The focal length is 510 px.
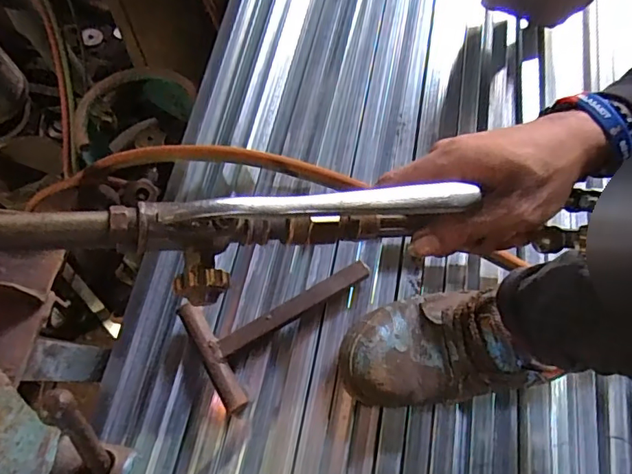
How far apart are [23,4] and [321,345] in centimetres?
90.0

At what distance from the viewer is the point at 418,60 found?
712 millimetres

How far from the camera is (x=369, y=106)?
66.7 cm

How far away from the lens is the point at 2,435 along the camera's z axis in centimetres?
31.8

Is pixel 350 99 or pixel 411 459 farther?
pixel 350 99

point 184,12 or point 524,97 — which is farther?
point 184,12

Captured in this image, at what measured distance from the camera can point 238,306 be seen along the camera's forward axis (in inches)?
22.34

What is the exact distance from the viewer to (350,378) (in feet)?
1.645

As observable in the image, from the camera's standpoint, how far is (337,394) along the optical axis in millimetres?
536

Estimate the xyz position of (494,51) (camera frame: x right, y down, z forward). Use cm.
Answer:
(28.3, -29.4, 80.1)

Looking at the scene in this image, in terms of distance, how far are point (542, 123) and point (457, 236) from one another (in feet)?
0.292

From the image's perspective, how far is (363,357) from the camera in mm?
494

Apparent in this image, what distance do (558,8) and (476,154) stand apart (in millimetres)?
629

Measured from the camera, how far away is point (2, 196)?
108.1 centimetres

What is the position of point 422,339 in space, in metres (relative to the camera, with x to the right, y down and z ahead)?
(0.111, 0.106, 0.526)

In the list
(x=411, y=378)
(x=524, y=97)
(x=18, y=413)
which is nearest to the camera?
(x=18, y=413)

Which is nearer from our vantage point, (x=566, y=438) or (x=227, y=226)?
(x=227, y=226)

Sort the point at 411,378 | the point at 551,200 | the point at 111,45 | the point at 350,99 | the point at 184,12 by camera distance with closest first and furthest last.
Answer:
1. the point at 551,200
2. the point at 411,378
3. the point at 350,99
4. the point at 184,12
5. the point at 111,45

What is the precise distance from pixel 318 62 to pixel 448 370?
0.433m

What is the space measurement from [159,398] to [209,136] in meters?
0.357

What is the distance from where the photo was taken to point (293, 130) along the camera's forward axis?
64.8cm

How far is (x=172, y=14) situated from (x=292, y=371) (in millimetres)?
780

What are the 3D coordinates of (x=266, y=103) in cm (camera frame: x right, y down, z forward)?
(-6.4, -17.4, 66.0)
